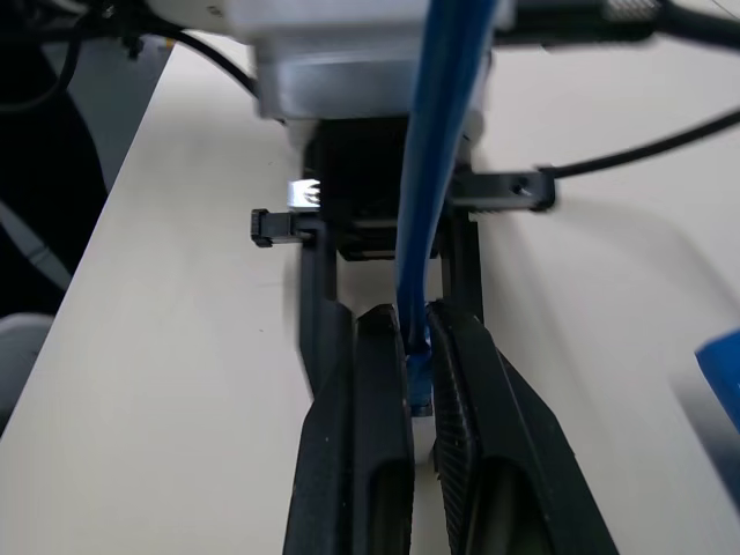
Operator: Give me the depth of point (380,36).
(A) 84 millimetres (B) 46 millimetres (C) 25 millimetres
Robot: A
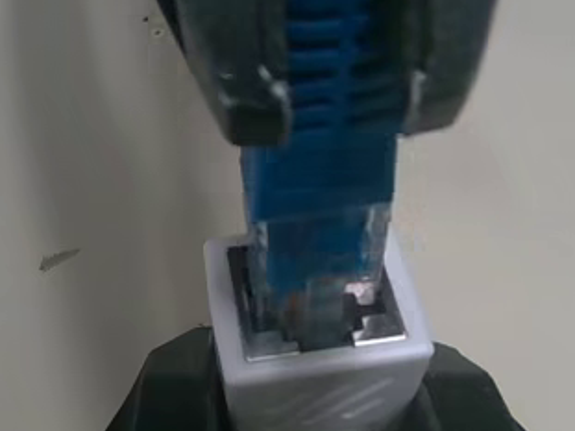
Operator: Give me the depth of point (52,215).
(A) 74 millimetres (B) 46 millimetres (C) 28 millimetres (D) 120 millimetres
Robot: D
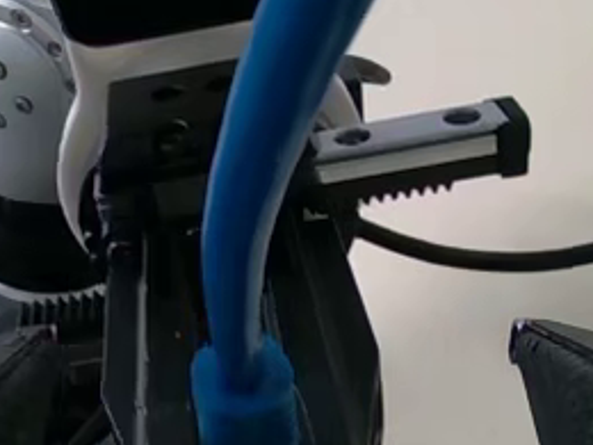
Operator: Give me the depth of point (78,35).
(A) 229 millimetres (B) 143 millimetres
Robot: B
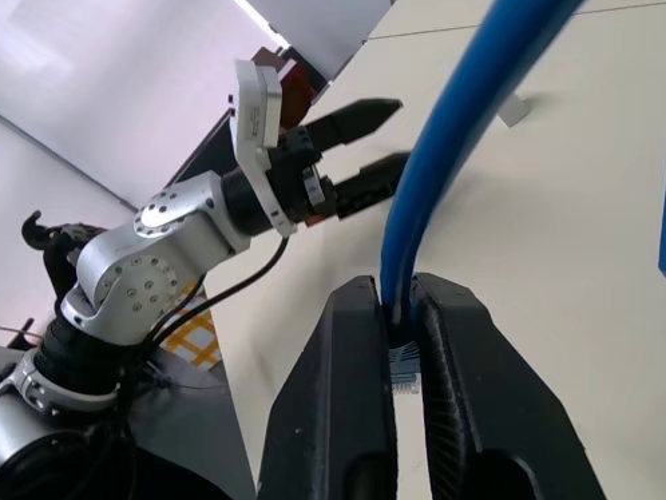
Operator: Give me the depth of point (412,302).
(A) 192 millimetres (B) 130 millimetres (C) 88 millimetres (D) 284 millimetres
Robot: C
